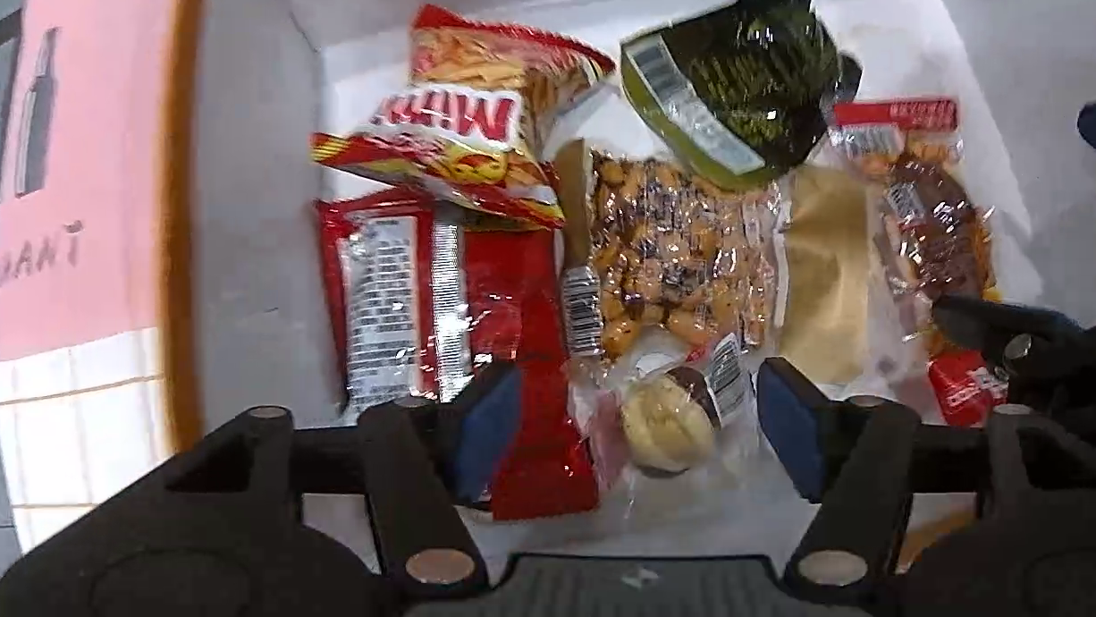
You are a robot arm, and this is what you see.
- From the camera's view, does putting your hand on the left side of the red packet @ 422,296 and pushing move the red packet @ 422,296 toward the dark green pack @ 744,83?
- yes
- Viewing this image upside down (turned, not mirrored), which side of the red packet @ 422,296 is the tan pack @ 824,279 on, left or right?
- left
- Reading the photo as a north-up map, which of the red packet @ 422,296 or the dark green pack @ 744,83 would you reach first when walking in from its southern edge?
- the red packet
